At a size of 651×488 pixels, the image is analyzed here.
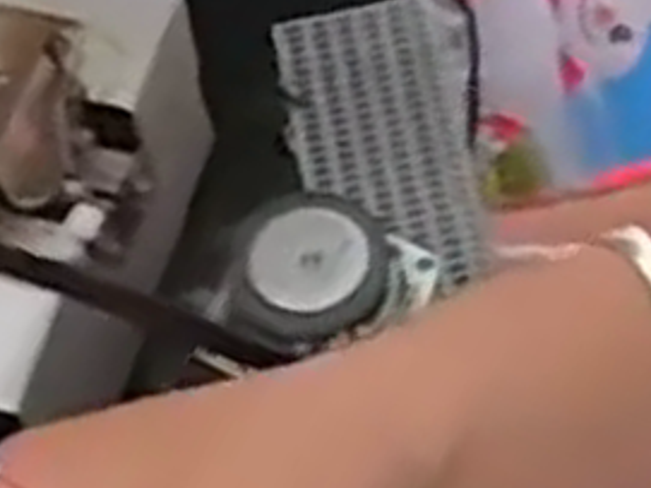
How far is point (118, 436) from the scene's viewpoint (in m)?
0.334

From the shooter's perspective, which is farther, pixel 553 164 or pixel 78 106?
pixel 553 164

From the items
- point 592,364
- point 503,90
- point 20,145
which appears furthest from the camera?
point 503,90

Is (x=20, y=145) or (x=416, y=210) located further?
(x=416, y=210)

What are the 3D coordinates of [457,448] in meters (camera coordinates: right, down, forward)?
(0.024, 0.037, 0.338)

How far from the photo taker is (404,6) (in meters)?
0.563

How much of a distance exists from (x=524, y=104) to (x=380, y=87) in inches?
15.61

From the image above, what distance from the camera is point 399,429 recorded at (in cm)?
33.6

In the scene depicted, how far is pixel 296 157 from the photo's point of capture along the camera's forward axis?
542 mm

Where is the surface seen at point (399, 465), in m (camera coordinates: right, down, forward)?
(0.013, 0.040, 0.333)

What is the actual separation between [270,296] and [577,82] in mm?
484

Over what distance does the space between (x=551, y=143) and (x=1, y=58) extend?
0.543 metres

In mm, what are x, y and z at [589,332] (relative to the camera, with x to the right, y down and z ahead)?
(51, 17, 354)

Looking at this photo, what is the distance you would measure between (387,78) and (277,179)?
0.047 m

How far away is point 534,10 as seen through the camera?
0.946m

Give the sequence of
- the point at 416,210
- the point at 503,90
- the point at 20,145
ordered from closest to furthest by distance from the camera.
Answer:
the point at 20,145 → the point at 416,210 → the point at 503,90

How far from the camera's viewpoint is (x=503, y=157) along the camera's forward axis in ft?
3.145

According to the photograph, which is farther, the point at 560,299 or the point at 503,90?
the point at 503,90

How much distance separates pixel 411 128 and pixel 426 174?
1.7 centimetres

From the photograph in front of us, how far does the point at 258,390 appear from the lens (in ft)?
1.109

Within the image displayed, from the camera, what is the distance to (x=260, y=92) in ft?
1.826

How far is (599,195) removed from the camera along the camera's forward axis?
0.949 meters

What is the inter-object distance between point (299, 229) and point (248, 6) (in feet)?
0.300
